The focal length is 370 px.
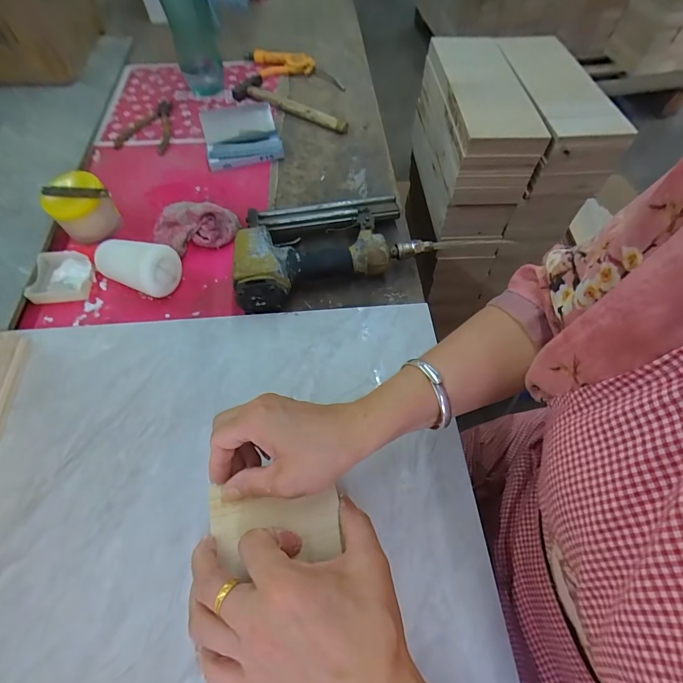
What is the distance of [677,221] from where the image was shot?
0.181 m

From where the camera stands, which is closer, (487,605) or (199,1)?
(487,605)

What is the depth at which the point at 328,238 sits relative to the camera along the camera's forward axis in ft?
1.690

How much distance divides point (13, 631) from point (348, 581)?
0.968ft

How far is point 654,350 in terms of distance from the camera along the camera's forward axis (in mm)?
181

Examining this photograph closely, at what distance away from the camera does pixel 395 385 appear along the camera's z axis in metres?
0.291

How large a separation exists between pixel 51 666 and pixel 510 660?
362mm

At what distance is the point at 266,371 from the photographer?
16.39 inches

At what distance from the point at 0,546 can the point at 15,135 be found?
687 mm

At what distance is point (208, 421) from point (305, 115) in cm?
58.6

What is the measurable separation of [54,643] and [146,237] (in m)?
0.492

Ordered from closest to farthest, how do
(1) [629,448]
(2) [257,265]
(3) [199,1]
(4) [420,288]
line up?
1. (1) [629,448]
2. (2) [257,265]
3. (4) [420,288]
4. (3) [199,1]

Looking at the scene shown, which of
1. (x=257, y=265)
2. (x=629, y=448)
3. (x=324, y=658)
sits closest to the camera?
(x=629, y=448)

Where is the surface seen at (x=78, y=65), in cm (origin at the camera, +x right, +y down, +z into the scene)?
(-51.5, -53.8, 72.6)

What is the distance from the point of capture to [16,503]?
34.7 centimetres

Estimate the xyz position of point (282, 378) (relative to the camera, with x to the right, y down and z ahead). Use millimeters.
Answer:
(-66, 41, 414)

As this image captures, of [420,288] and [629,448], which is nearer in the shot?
[629,448]

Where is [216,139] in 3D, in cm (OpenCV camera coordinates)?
(-21.5, -34.6, 63.8)

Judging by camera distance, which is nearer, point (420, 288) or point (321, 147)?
point (420, 288)

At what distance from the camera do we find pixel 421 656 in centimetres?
29.0

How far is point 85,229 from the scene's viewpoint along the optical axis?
1.717 feet

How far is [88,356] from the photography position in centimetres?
41.9

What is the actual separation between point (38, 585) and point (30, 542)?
0.038 m
